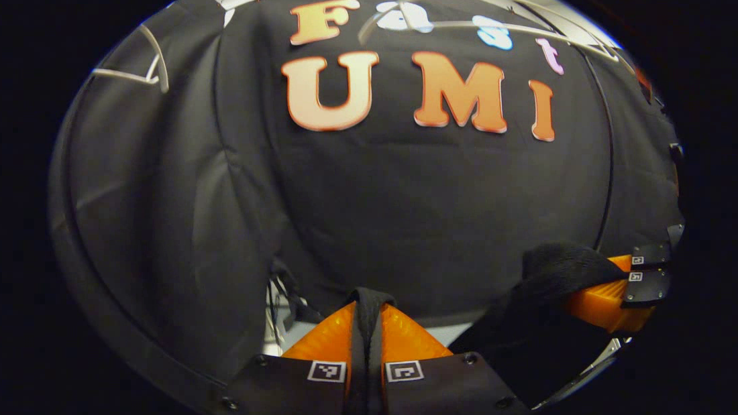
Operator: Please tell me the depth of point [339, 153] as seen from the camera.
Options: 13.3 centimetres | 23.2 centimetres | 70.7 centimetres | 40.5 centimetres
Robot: 70.7 centimetres
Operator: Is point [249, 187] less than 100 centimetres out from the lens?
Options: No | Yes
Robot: Yes
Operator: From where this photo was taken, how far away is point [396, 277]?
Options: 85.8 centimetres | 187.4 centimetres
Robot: 85.8 centimetres
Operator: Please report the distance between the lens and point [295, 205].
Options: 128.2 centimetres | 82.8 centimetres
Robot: 82.8 centimetres
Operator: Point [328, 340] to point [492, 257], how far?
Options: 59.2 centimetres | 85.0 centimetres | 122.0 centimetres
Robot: 85.0 centimetres
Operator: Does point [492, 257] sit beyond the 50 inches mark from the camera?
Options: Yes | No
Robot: No
